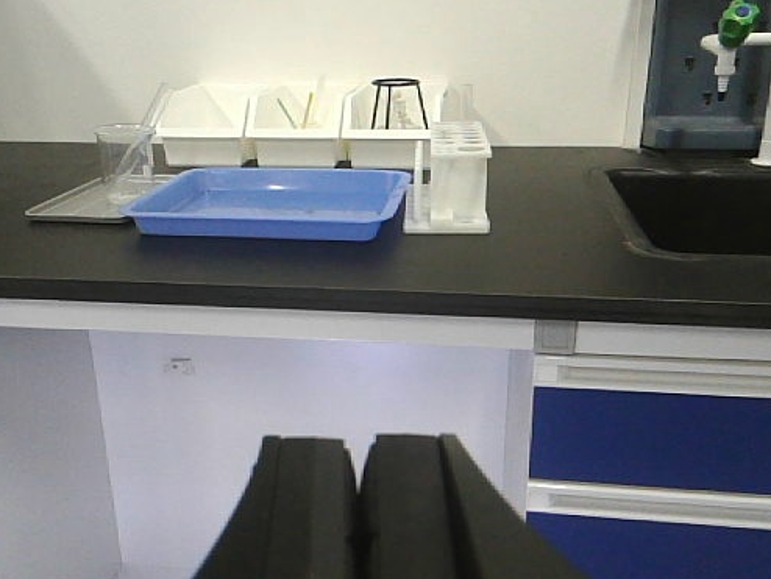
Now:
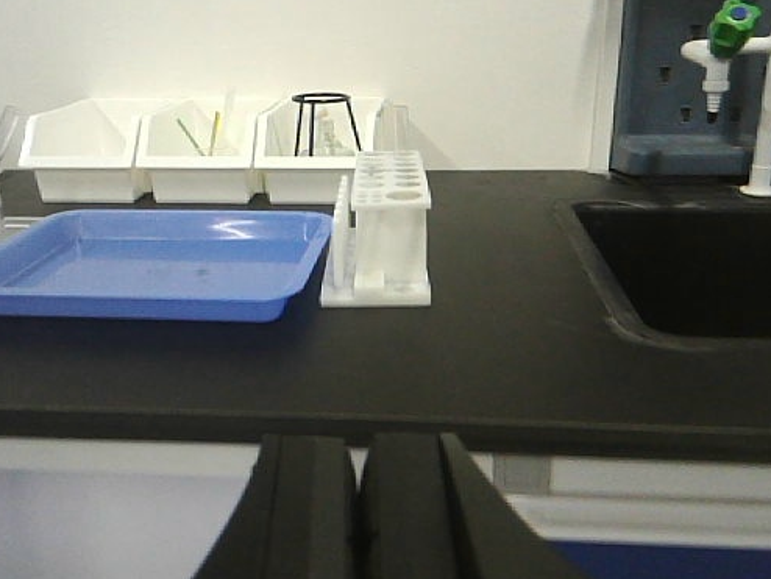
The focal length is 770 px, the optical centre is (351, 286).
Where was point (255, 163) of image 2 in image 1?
[342, 134]
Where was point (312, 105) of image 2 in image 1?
[389, 88]
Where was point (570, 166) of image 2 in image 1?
[606, 142]
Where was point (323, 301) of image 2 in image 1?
[406, 229]
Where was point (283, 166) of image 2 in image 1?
[364, 136]
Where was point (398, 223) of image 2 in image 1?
[465, 172]
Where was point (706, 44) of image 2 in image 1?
[717, 36]
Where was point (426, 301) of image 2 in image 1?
[486, 230]
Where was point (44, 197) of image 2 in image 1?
[169, 162]
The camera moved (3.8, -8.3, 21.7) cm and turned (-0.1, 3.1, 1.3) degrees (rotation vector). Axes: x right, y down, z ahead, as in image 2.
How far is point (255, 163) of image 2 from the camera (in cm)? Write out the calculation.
In image 1: (342, 134)
Lens distortion: small
Without the rotation = (342, 134) rotated by (0.1, -3.1, -1.3) degrees = (297, 133)
Parallax in x = 297 - 255 = 42 px
Pixels from centre = 297 - 351 = -54 px
Depth = (focal length * move right - pixels from centre * move ahead) / parallax = (770 * 3.8 - (-54) * 21.7) / 42 = (2926 - (-1171.8)) / 42 = 4097.8 / 42 = 97.6 cm
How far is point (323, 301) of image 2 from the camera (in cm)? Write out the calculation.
In image 1: (406, 229)
Lens distortion: small
Without the rotation = (406, 229) rotated by (0.1, -3.1, -1.3) degrees = (363, 227)
Parallax in y = 227 - 301 = -74 px
Pixels from centre = 227 - 286 = -59 px
Depth = (focal length * move down - pixels from centre * move ahead) / parallax = (770 * (-8.3) - (-59) * 21.7) / (-74) = (-6391 - (-1280.3)) / (-74) = -5110.7 / (-74) = 69.1 cm
